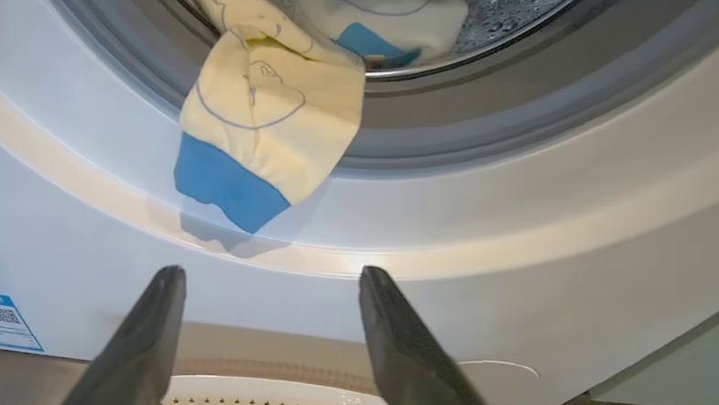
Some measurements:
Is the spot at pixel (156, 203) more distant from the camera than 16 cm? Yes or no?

Yes.

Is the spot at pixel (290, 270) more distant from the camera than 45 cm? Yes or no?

No.

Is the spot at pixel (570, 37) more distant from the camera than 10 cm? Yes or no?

Yes.

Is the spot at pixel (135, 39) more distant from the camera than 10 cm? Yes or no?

Yes.

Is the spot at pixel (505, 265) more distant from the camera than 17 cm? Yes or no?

Yes.

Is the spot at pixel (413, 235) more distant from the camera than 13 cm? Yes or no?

Yes.

